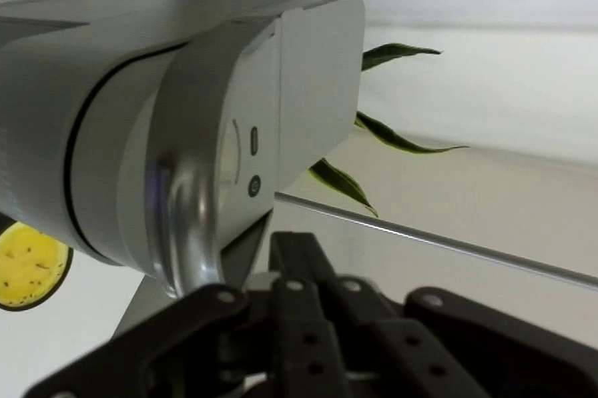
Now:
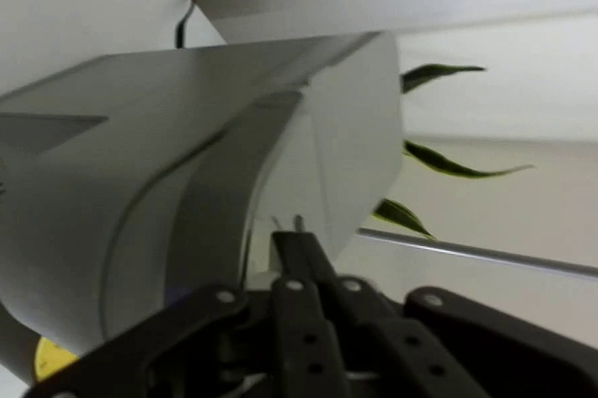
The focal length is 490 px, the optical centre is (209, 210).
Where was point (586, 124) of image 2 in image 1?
[522, 136]
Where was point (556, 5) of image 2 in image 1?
[511, 17]
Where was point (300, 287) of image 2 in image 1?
on the gripper
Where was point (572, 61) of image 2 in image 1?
[518, 72]
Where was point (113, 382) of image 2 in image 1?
on the gripper
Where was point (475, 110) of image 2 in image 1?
[428, 110]
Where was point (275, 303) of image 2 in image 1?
on the gripper
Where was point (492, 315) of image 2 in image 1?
on the gripper
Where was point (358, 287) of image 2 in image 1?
on the gripper
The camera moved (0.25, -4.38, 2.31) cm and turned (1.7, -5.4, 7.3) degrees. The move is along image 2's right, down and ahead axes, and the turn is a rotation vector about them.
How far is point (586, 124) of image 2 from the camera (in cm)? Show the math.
Same point in image 1: (522, 136)
Lens distortion: small
Without the rotation = (522, 136) rotated by (-1.7, 5.4, -7.3) degrees = (577, 102)
Parallax in y = 102 − 124 = -22 px
Pixels from centre = 102 − 210 = -108 px
Depth = (focal length × move down − pixels from centre × move ahead) ÷ parallax = (490 × (-4.38) − (-108) × 2.31) ÷ (-22) = (-2146.2 − (-249.48)) ÷ (-22) = -1896.72 ÷ (-22) = 86.2 cm
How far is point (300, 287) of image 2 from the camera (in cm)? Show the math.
Same point in image 1: it moves with the camera, so can't triangulate
Depth by eye ≈ 12.6 cm
